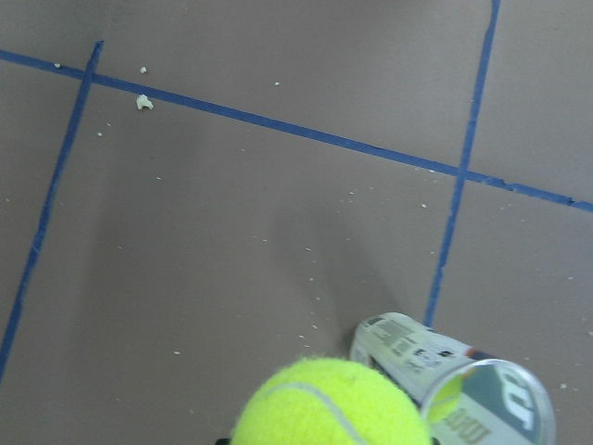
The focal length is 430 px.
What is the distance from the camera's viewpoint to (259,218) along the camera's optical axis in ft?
1.466

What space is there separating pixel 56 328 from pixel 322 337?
0.874 ft

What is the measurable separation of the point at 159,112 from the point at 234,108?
0.252 feet

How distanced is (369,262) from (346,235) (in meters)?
0.038

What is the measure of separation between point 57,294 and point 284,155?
10.52 inches

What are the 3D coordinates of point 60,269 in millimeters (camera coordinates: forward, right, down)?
(428, -235, 45)

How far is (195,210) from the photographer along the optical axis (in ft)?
1.451

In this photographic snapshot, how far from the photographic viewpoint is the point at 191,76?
1.463ft

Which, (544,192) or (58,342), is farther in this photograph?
(544,192)

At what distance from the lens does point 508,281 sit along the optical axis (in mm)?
466

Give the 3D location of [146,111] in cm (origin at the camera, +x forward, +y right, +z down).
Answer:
(44.2, -15.4, -11.6)

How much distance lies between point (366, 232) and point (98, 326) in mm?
289

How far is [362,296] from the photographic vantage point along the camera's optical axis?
1.484 ft

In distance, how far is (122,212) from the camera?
43.6 centimetres

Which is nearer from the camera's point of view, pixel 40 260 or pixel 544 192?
pixel 40 260

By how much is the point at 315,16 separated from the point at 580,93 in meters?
0.309

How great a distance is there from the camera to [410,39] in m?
0.466

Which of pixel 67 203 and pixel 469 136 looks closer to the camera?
pixel 67 203

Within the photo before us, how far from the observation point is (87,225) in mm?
433

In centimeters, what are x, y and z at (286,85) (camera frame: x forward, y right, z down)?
(45.3, -1.0, -14.6)

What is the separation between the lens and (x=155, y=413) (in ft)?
1.416
